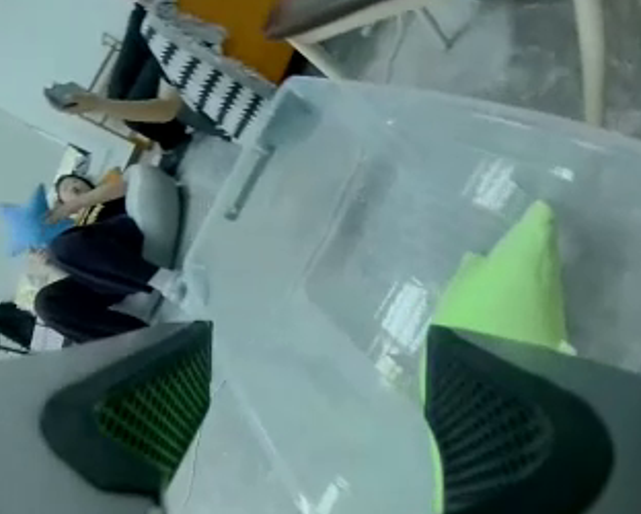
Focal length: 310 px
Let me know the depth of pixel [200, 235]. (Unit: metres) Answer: 0.574 m
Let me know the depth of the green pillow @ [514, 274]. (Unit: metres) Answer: 0.317 m
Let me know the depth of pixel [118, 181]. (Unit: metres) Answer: 1.387 m
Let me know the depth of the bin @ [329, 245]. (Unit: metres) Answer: 0.733 m
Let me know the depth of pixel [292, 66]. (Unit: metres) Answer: 0.904 m
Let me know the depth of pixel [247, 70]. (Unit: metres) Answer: 0.705 m
